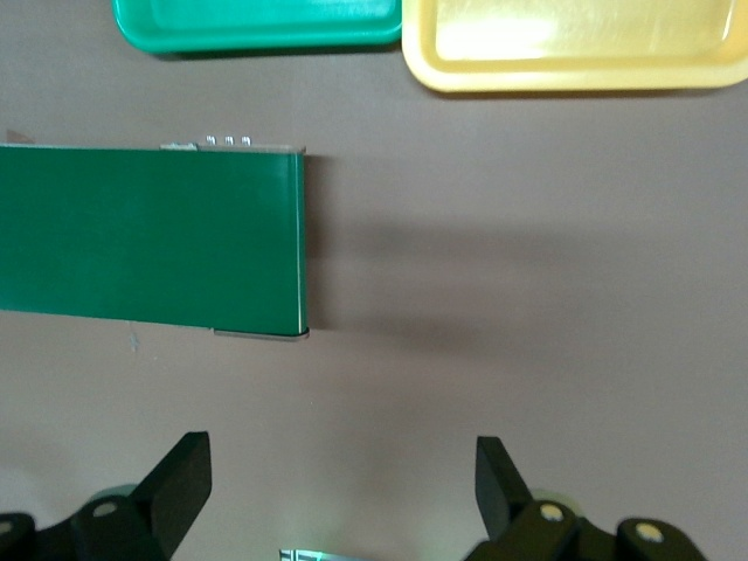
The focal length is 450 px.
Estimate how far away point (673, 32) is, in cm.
33.9
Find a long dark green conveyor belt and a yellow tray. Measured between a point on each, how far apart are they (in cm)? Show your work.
Long dark green conveyor belt: at (153, 234), depth: about 37.4 cm
Yellow tray: at (573, 40), depth: about 34.9 cm
Gap across the image: about 37.0 cm
Depth gap = 37.4 - 34.9 = 2.5 cm
Distance = sqrt(gap across the image^2 + depth gap^2) = sqrt(37.0^2 + 2.5^2) = 37.1 cm
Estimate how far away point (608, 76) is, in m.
0.331
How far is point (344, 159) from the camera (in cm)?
40.3
